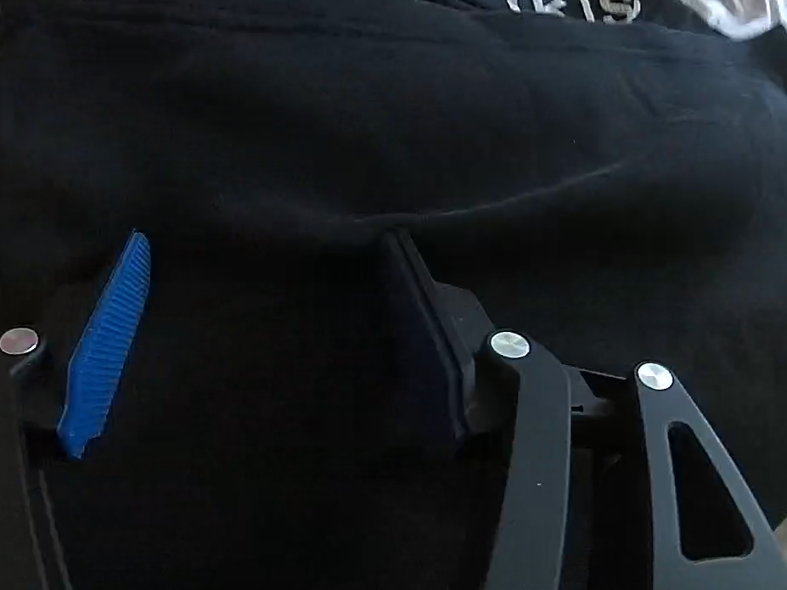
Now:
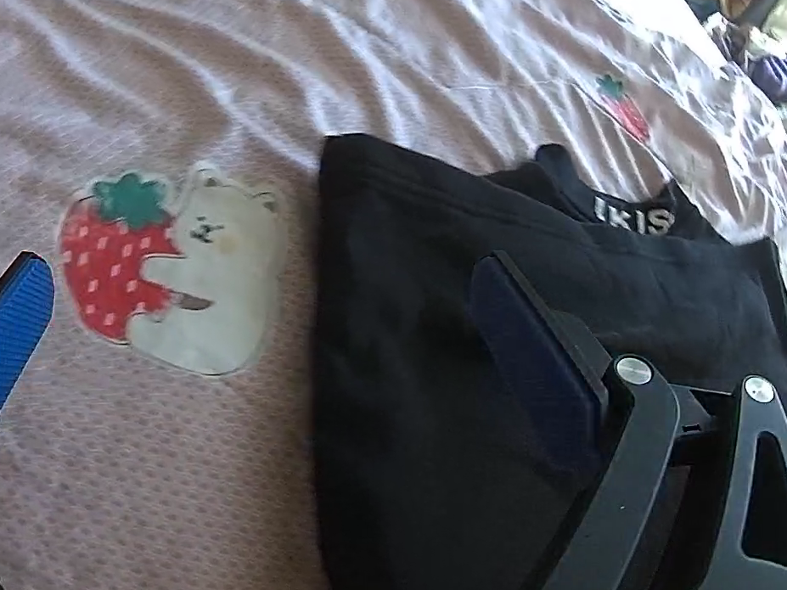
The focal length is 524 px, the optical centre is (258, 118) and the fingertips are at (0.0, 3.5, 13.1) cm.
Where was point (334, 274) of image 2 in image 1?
out of view
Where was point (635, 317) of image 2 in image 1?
[594, 153]
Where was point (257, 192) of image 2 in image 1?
out of view
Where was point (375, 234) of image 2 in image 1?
[39, 96]
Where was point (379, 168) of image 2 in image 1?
out of view
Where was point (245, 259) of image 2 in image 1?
out of view
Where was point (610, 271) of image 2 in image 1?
[539, 80]
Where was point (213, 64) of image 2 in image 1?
out of view
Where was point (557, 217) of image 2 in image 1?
[421, 11]
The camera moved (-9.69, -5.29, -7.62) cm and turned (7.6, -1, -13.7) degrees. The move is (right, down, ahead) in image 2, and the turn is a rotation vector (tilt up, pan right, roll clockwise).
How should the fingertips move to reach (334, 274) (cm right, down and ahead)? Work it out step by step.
Same point in image 1: out of view, so can't triangulate
Estimated depth ≈ 19.5 cm
Right of the camera ≈ 2.9 cm
Down from the camera ≈ 6.0 cm
Offset = (right, down, depth) - fingertips = (2.9, 6.0, 19.5) - (0.0, 3.5, 13.1) = (2.9, 2.5, 6.4) cm
Between the fingers? no
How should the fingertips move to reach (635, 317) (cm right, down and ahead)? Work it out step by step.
Same point in image 1: (594, 153)
Lens distortion: too large to triangulate
Estimated depth ≈ 20.8 cm
Right of the camera ≈ 19.9 cm
Down from the camera ≈ 10.5 cm
Offset = (right, down, depth) - fingertips = (19.9, 10.5, 20.8) - (0.0, 3.5, 13.1) = (19.9, 7.0, 7.7) cm
Between the fingers? no
